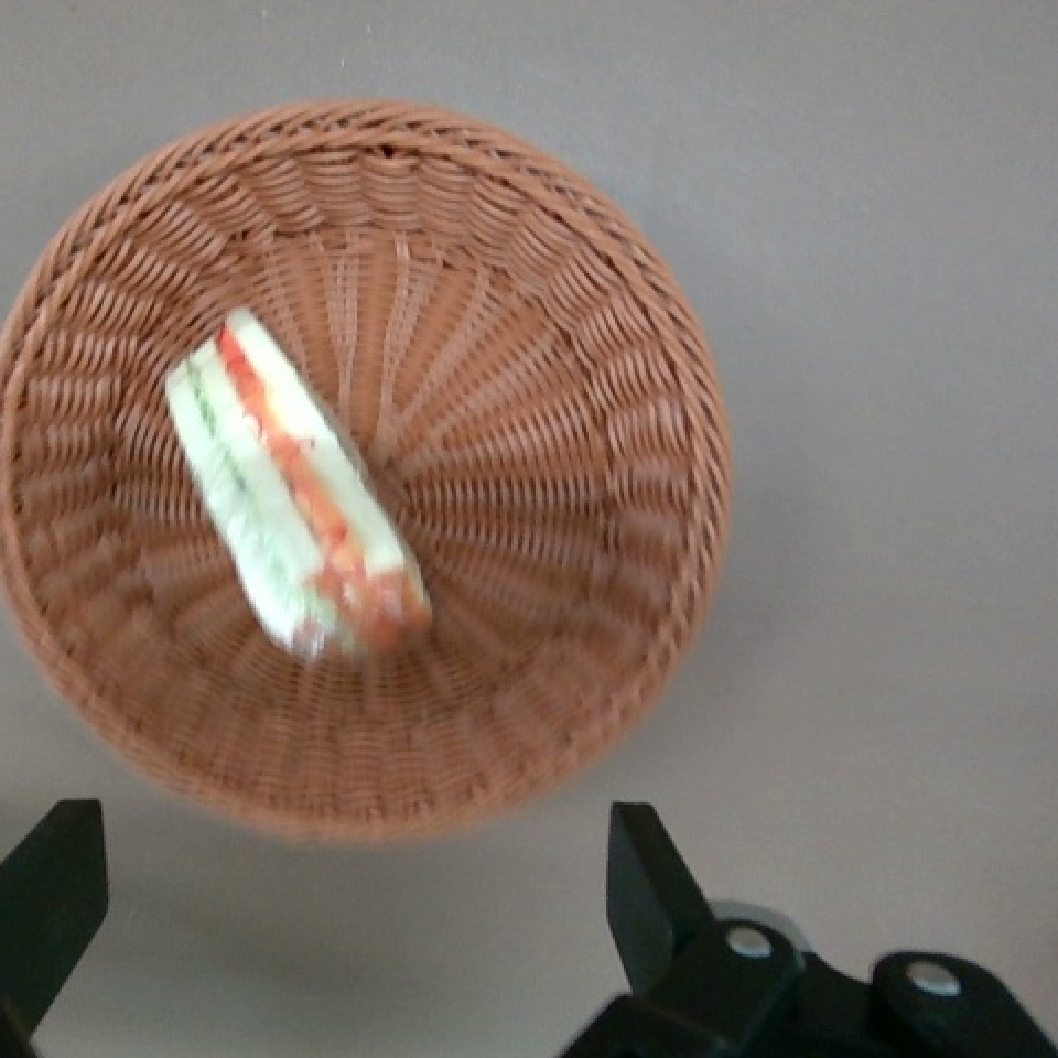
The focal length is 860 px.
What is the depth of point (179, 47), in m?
0.346
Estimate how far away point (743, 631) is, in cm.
39.8
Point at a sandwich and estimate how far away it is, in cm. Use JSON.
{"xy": [294, 490], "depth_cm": 28.6}
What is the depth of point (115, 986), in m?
0.456
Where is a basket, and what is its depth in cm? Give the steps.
Position in the image: (598, 289)
Endpoints: (265, 112), (443, 826)
Span in the image = √((443 − 265)² + (826 − 112)²) = 736 px
Actual span ≈ 28.9 cm
Depth = focal length × actual span / span in the image = 860 × 28.9 / 736 = 33.8 cm
